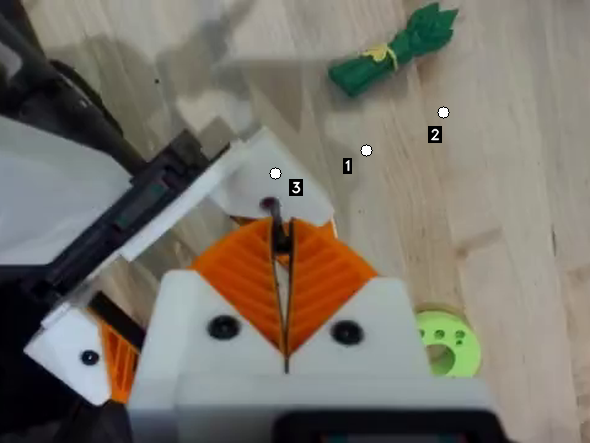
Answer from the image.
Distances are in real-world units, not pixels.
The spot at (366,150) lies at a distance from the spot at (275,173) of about 20.1 cm.
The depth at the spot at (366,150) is 39.2 cm.
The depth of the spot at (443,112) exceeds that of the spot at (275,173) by 17.8 cm.
